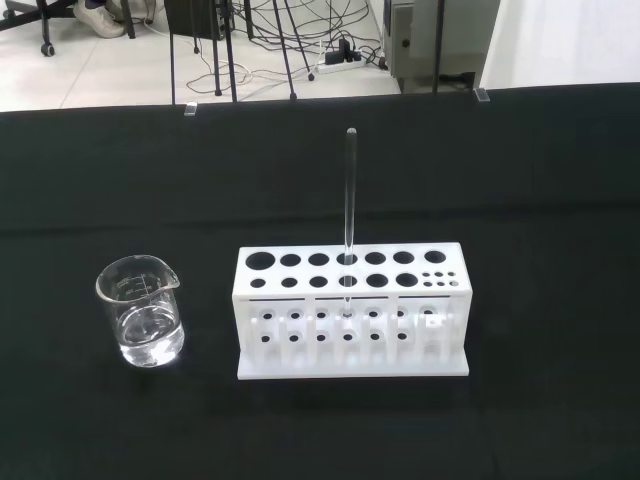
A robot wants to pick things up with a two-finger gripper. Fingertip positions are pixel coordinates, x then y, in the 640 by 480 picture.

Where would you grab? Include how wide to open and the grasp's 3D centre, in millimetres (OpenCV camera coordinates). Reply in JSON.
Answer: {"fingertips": [[320, 161], [380, 162]], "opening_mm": 51, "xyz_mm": [23, -67, 514]}

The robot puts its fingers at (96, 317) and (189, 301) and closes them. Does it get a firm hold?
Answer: Yes

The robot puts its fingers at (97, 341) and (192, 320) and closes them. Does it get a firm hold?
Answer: No

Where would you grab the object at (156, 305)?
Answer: [[93, 311], [186, 282]]

